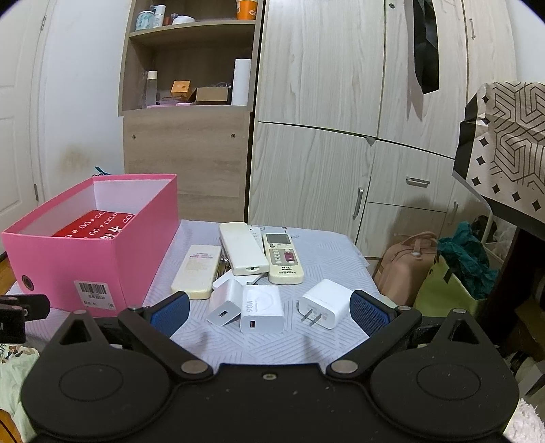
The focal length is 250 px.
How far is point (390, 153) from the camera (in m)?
0.74
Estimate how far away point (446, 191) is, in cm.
79.6
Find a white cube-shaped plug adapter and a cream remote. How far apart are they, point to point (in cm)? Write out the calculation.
White cube-shaped plug adapter: pixel (324, 303), depth ≈ 28.1 cm
Cream remote: pixel (286, 270), depth ≈ 36.4 cm
Offset in the image plane ≈ 4.8 cm
Depth offset = 36.4 - 28.1 = 8.3 cm
Total distance = √(offset in the image plane² + depth offset²) = √(4.8² + 8.3²) = 9.6 cm
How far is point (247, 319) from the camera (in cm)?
26.3
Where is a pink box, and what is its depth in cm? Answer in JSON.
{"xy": [116, 271], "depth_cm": 22.5}
